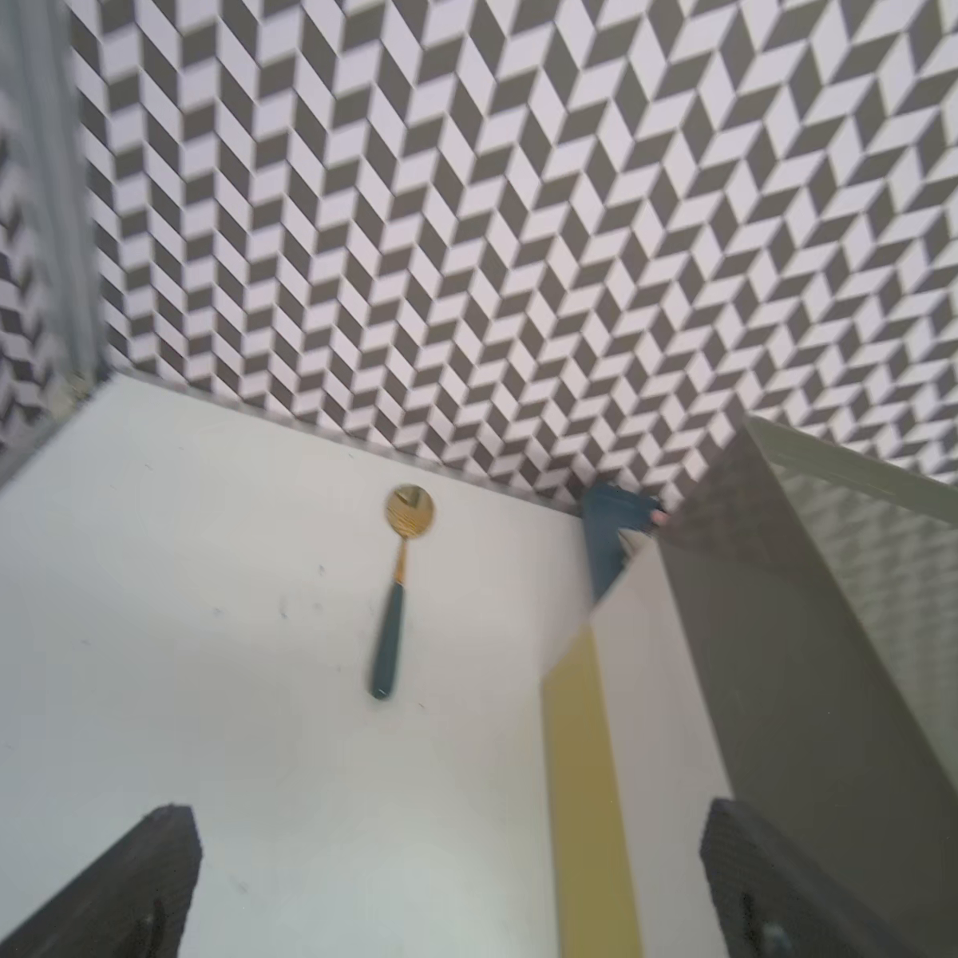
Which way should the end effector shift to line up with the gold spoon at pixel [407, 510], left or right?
Left.
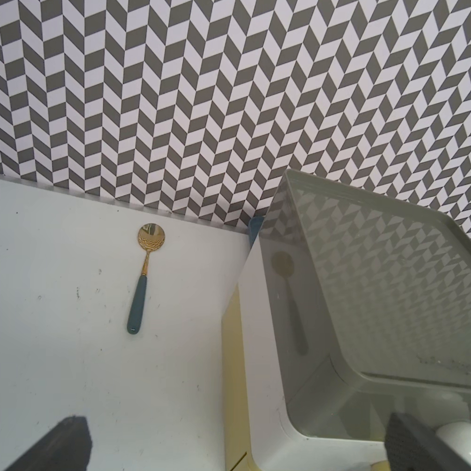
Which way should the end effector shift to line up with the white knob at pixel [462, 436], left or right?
Right.
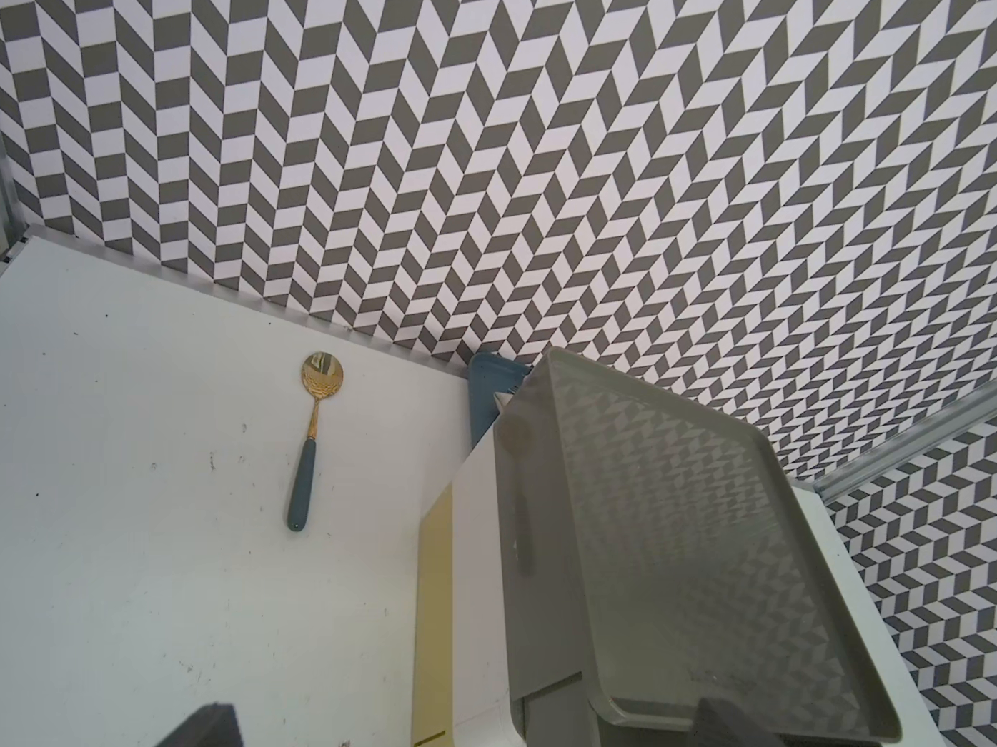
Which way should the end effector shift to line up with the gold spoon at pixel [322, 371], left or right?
Left.
